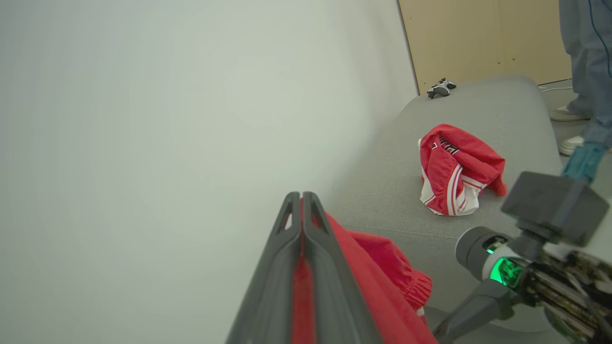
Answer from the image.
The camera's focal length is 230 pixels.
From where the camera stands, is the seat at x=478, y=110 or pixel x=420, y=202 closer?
Pixel x=420, y=202.
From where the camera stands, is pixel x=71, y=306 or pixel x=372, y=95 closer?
Pixel x=71, y=306.
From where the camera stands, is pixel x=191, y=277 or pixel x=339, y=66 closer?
Pixel x=191, y=277.
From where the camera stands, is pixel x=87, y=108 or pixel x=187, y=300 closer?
Pixel x=87, y=108.
